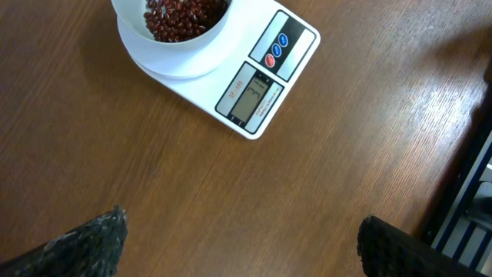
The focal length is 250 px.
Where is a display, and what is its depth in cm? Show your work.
Pixel: (251, 97)
Edge pixels: (238, 118), (262, 80)
Size in pixels = √((262 - 238)² + (118 - 80)²) = 45 px
True size ≈ 5.2 cm
Distance from the camera = focal length × true size / size in pixels = 250 × 5.2 / 45 = 28.9 cm
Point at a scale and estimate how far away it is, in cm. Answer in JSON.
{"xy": [234, 76], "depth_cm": 28.9}
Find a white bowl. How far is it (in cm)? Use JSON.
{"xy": [135, 11], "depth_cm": 26.3}
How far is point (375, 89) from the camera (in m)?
0.306
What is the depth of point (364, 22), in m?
0.311
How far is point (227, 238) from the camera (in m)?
0.301
